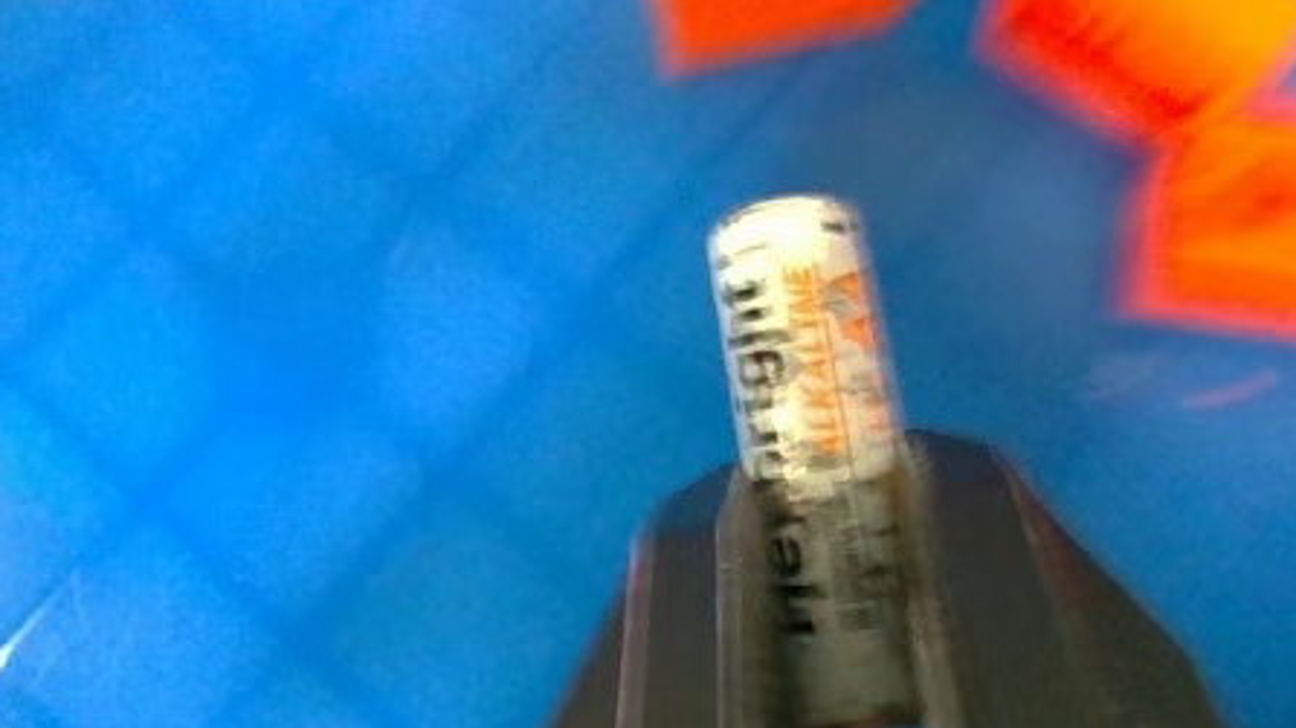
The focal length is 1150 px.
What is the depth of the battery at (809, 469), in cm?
9.9
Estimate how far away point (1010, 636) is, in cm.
7.2
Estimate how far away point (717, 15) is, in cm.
15.6
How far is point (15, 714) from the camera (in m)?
0.14
